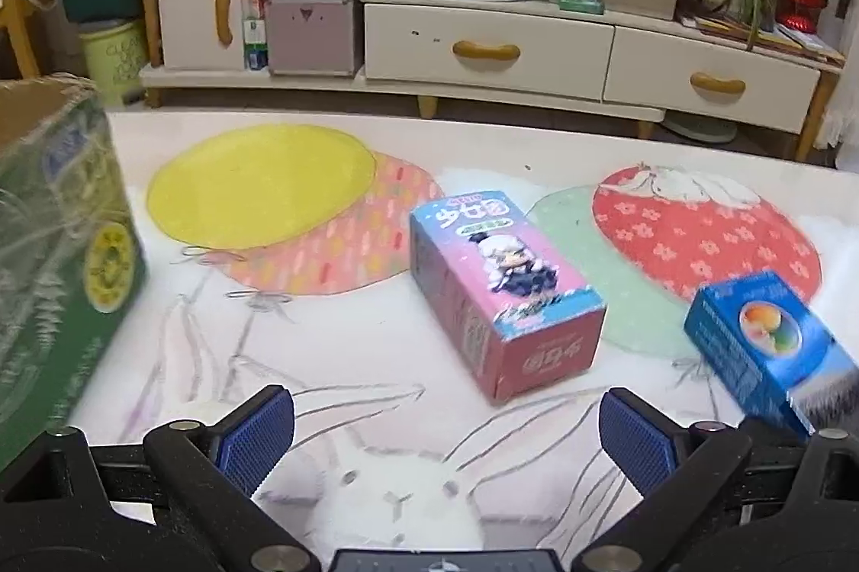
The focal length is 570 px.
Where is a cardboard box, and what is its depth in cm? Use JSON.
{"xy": [525, 320], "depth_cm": 18.3}
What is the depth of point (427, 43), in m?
1.090
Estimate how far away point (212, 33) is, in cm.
110.7
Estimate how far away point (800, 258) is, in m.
0.269
